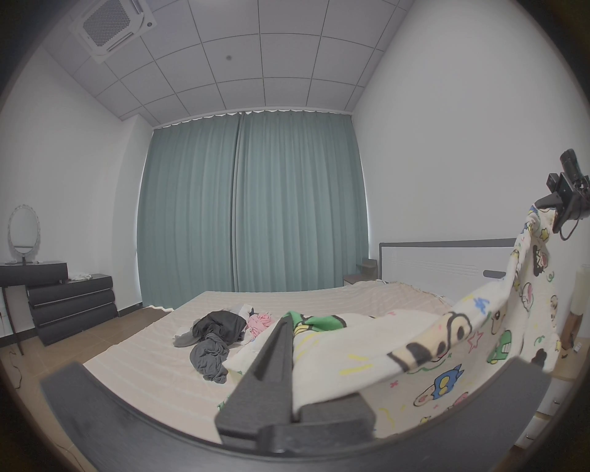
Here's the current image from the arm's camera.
Input: Depth ordering question: the spot at (373, 139) in front of the spot at (401, 234) relative to the camera?
[1] Yes [2] No
Output: 2
Input: Looking at this photo, what's the depth of the spot at (253, 134)?
[1] 1.2m [2] 0.4m [3] 2.0m [4] 0.7m
Output: 3
Input: 5m — is the spot at (216, 219) closer than that to the camera?
[1] No [2] Yes
Output: 2
